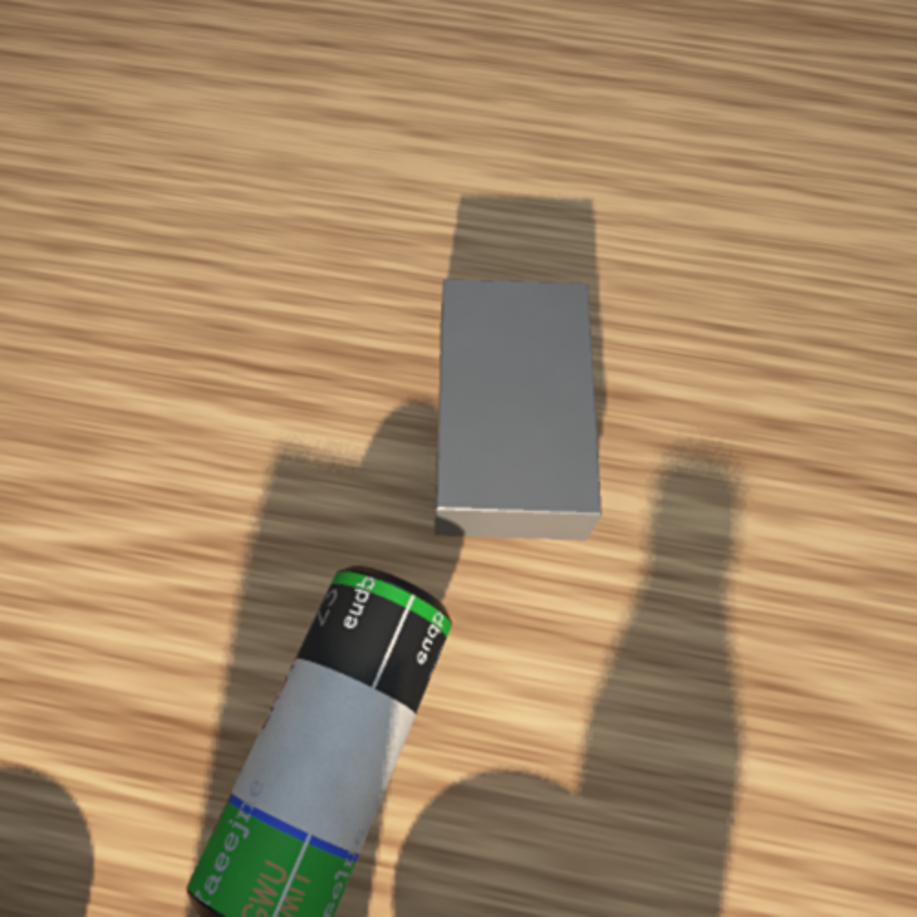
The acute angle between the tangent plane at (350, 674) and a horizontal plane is 1 degree.
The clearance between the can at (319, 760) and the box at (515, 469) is 4 centimetres.
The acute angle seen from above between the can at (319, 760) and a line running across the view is 68 degrees.
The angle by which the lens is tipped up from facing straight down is 23 degrees.
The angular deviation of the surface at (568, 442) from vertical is 90 degrees.
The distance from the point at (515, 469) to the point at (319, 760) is 14 centimetres.
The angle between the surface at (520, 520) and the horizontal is 89 degrees.
